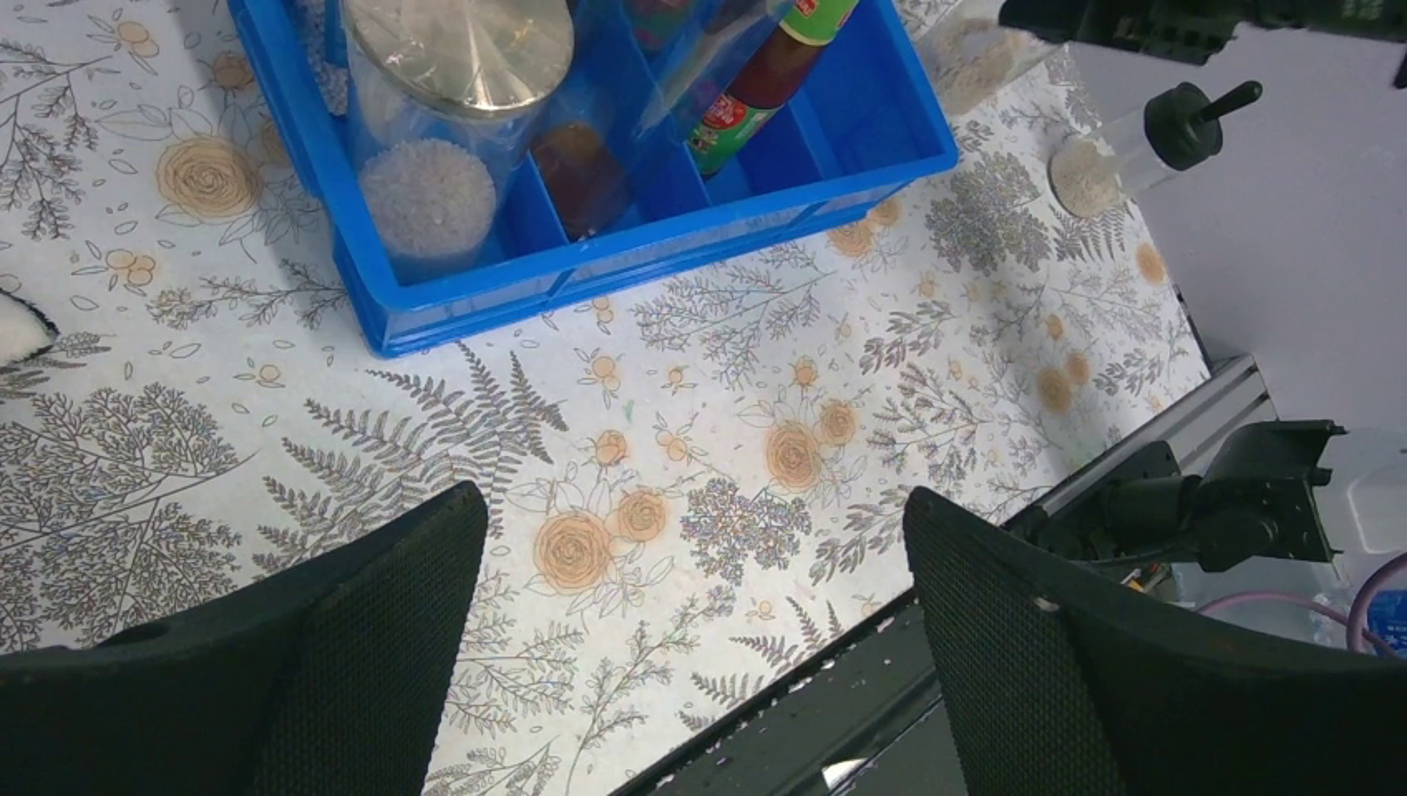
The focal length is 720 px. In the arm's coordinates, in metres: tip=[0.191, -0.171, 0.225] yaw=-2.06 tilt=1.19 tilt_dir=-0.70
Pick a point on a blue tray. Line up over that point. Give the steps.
Blue tray: at (856, 136)
Spot straight below the gripper: (491, 553)
Offset right in the picture ~ 0.211 m
Offset up in the picture ~ 0.278 m
Picture right, in the arm's axes = (cos(yaw), sin(yaw)) = (cos(-2.06), sin(-2.06)) = (-0.470, -0.883)
Picture up, in the arm's axes = (-sin(yaw), cos(yaw)) = (0.883, -0.470)
Move = offset right * picture right + offset up * picture up = 0.211 * (-0.470, -0.883) + 0.278 * (0.883, -0.470) = (0.146, -0.317) m
Target = tip + move = (0.191, -0.171) + (0.146, -0.317) = (0.337, -0.488) m
Distance to move = sqrt(0.146**2 + (-0.317)**2) = 0.349 m
Already lined up (within 0.02 m)? 0.349 >= 0.02, so no
